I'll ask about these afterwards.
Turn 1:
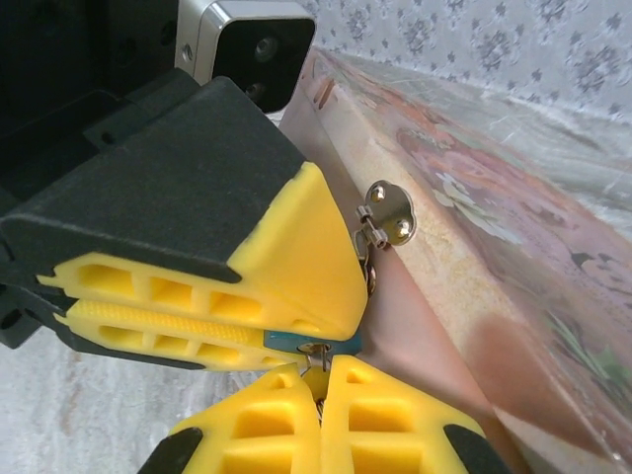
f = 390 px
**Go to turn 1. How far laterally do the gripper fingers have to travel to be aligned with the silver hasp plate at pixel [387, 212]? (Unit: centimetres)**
Right by 1.7 cm.

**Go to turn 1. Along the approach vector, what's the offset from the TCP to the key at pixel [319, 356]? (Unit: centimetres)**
0.5 cm.

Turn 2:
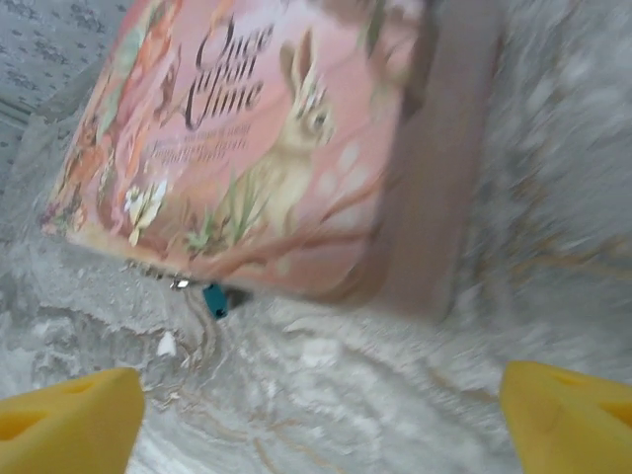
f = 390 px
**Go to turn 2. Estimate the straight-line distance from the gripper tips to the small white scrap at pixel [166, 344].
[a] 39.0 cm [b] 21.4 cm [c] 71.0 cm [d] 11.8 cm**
b

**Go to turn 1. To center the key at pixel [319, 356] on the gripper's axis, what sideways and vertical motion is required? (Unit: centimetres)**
Left by 0.1 cm, then up by 0.3 cm.

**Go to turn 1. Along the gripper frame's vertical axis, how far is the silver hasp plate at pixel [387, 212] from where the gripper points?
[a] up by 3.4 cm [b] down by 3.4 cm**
a

